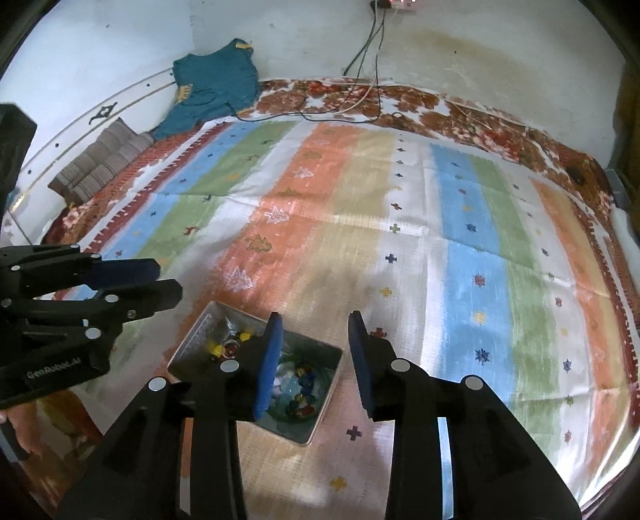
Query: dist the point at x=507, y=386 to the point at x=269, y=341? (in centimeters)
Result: Straight line: 29.9 centimeters.
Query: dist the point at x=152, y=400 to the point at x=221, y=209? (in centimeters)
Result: Straight line: 39.3 centimeters.
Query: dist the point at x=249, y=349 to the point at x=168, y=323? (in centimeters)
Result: Straight line: 24.1 centimeters.
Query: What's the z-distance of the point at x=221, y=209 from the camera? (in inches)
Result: 15.9 inches.
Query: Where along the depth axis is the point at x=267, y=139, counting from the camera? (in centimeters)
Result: Looks like 57.5 centimeters.
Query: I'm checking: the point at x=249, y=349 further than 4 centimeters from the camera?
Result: yes
